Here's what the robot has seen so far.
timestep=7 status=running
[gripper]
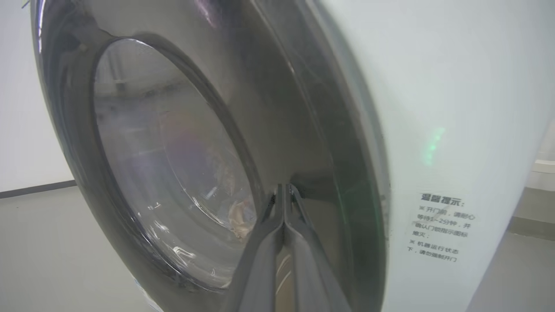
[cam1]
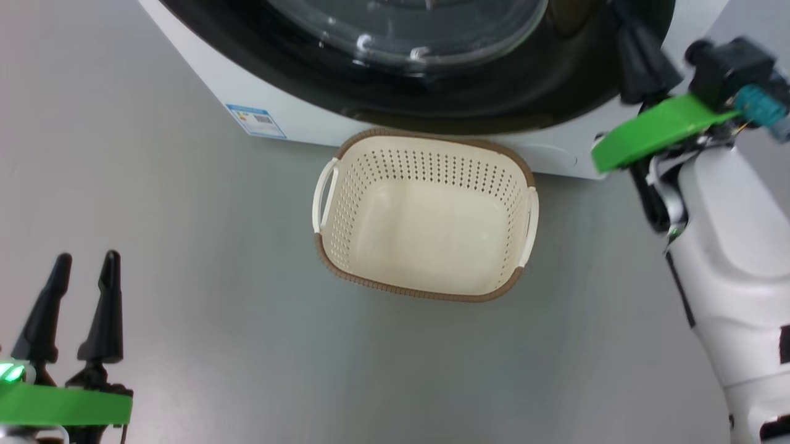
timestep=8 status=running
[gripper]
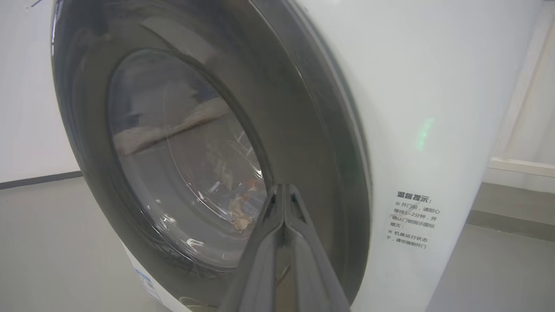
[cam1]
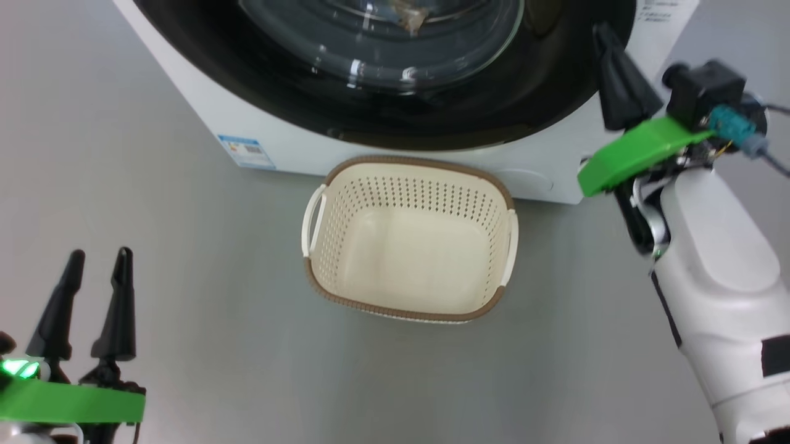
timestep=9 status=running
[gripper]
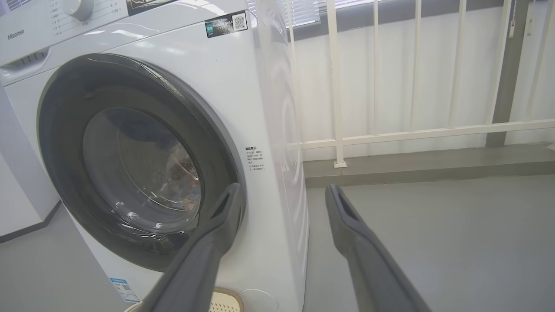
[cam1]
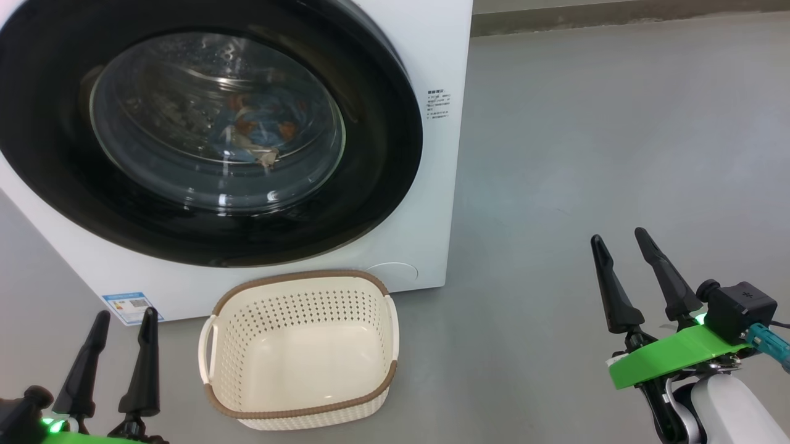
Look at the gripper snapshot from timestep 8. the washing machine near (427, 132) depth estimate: 4.9 inches.
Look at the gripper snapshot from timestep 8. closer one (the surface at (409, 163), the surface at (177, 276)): The surface at (409, 163).
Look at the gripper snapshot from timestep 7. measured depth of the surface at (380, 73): 4.2 inches.
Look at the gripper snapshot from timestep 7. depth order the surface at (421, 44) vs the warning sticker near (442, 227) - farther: The warning sticker near (442, 227).
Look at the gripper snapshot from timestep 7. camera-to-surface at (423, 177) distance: 4.5 inches.
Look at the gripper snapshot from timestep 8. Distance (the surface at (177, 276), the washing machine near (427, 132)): 15.0 inches.
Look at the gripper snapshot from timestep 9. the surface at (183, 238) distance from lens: 17.8 inches.
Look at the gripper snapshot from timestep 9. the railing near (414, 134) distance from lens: 40.2 inches.
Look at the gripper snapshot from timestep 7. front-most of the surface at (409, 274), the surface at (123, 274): The surface at (409, 274).
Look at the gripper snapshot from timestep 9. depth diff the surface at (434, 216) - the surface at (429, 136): -8.2 inches.
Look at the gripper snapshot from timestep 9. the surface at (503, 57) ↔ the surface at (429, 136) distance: 18.0 inches.
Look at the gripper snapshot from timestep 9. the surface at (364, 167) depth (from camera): 43.5 inches.
